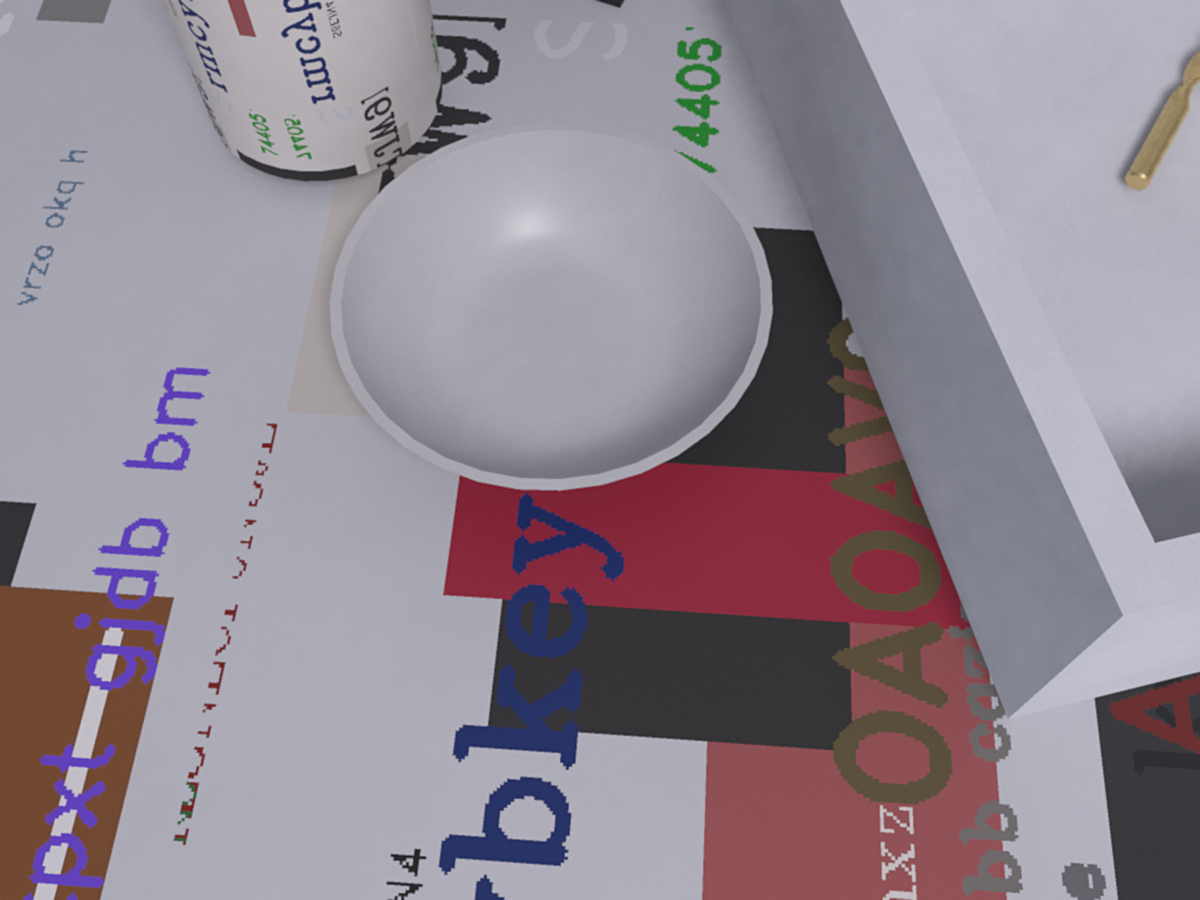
* **the bowl seen at 551,306 observed depth:** 14 inches
* **depth order pixel 27,759 vs pixel 595,45 - farther:** pixel 595,45
* **pixel 1127,577 camera range:** 9 inches
* **pixel 530,343 depth from viewpoint:** 14 inches
* **pixel 712,706 range from camera:** 12 inches
* **pixel 186,601 z distance from camera:** 12 inches
